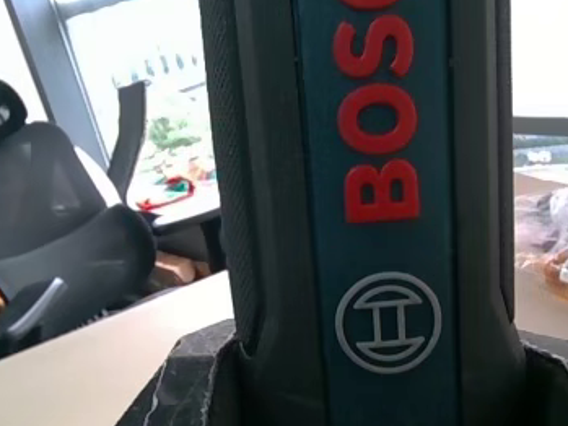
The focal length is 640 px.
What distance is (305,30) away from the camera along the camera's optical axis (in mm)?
65

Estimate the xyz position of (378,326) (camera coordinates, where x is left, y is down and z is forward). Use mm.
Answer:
(-10, 12, 68)

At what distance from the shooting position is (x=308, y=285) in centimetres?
6.8

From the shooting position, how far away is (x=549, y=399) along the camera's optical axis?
0.072m

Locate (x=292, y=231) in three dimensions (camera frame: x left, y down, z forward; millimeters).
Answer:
(-1, 2, 68)

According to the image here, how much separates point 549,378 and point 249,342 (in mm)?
36

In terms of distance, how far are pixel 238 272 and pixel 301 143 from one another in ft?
0.056

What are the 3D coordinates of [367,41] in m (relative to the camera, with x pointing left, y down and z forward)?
(-0.008, -0.017, 0.064)

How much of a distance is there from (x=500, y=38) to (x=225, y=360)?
0.048 m

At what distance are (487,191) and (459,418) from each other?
0.026m

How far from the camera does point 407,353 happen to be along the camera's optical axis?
0.068 metres

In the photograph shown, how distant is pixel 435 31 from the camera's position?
0.064 metres

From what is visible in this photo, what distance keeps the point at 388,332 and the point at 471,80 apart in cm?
2.8

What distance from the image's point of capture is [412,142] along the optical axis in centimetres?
6.5

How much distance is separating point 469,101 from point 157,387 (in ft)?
0.152

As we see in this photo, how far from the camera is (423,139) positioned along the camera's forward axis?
0.065m

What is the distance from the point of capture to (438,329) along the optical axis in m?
0.068

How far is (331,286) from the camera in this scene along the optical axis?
0.068 m
